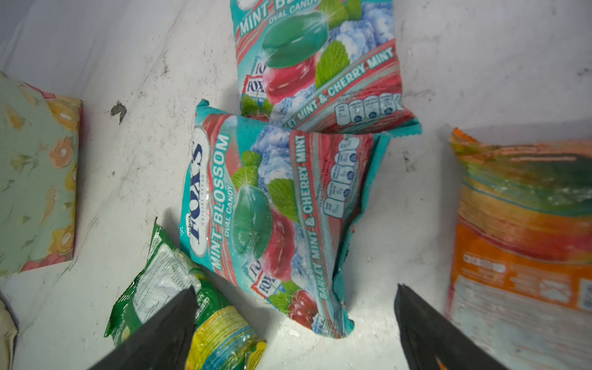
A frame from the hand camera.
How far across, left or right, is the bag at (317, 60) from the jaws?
Approximately 1.5 cm right.
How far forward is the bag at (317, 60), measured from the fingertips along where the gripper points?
Approx. 8.5 cm.
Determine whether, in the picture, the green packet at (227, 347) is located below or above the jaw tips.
In the picture, the green packet at (227, 347) is below the jaw tips.
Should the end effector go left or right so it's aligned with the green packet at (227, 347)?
For the green packet at (227, 347), it's left.
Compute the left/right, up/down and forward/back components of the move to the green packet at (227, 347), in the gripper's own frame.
Go 5.0 cm left, 8.7 cm down and 2.4 cm forward.
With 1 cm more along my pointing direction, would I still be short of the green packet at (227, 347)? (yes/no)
Yes.
